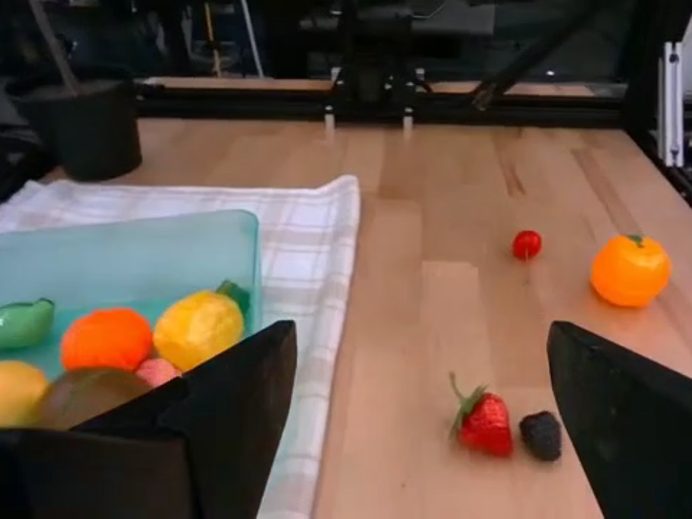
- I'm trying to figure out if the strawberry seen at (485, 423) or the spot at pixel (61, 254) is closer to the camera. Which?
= strawberry seen at (485, 423)
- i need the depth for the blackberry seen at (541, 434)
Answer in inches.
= 10.0
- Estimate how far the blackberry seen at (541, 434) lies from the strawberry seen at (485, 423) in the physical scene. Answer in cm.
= 3.4
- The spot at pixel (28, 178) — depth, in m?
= 0.542
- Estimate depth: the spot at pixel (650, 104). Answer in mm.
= 574
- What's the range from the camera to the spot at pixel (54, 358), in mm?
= 331
